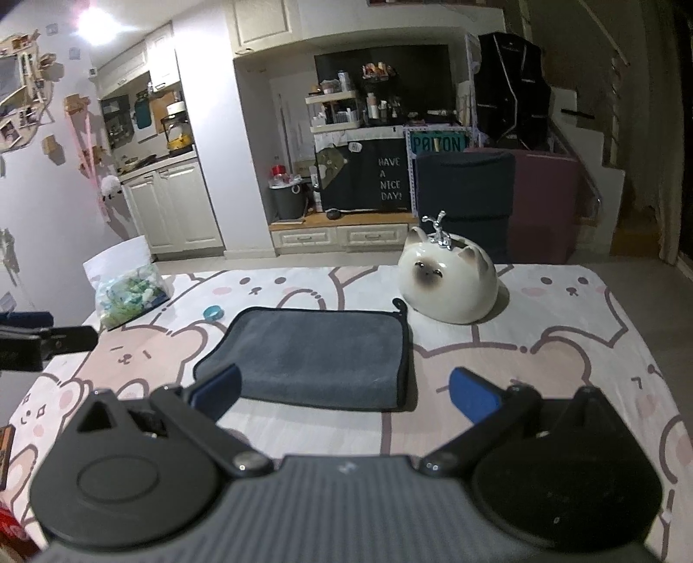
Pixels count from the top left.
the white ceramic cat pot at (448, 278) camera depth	451 millimetres
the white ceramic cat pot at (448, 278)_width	177 millimetres
